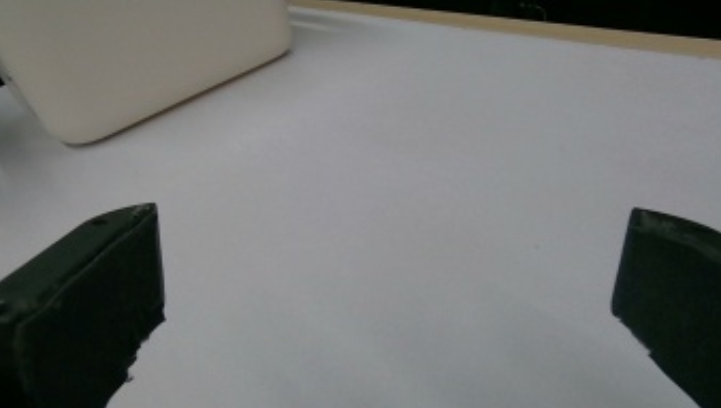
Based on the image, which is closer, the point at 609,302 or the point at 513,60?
the point at 609,302

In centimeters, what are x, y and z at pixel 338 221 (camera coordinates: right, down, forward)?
(-1.2, 0.9, 25.1)

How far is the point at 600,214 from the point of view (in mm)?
228

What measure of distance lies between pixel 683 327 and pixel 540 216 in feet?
0.52

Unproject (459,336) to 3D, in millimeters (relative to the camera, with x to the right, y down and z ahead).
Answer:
(38, 51, 185)

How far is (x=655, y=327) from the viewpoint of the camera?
0.277ft

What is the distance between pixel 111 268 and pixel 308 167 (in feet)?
0.75

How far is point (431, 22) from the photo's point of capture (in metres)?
0.49

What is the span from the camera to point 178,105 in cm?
40.6

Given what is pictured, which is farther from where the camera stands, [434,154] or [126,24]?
[126,24]

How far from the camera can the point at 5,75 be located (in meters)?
0.35

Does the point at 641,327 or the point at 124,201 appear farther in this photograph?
the point at 124,201

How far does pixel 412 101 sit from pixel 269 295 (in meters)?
0.20

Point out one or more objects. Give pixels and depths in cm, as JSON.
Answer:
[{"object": "white bin", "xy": [124, 24], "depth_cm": 34.0}, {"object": "table", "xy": [423, 171], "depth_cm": 27.6}]

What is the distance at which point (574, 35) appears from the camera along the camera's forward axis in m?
0.41

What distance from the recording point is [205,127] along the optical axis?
367mm

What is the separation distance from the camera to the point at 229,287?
22.3 cm

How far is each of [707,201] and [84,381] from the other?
254 mm
